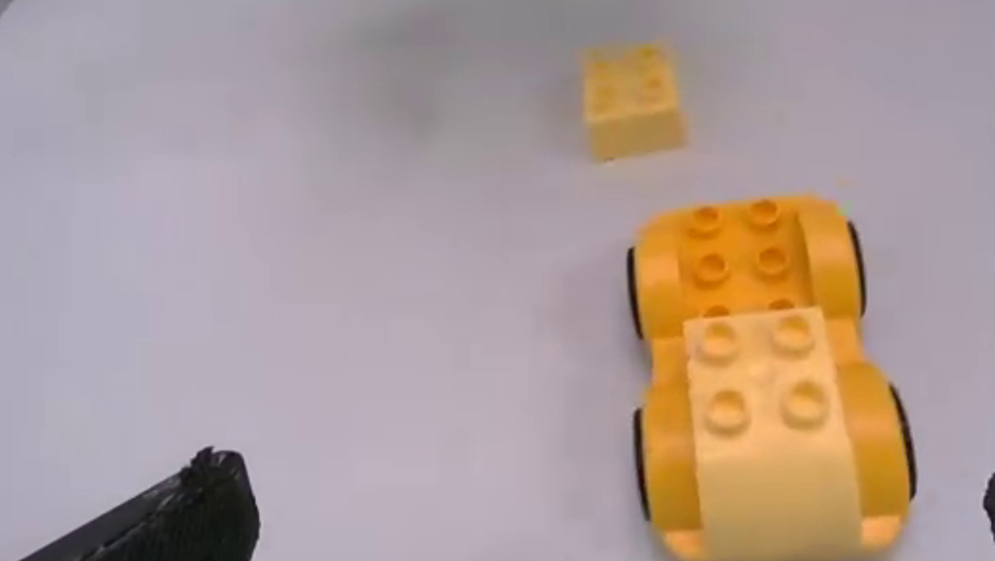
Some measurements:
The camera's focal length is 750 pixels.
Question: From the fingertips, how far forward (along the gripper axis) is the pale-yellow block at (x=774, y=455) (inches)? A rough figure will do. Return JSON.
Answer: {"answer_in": 2}

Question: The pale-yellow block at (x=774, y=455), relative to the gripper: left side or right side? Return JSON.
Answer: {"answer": "right"}

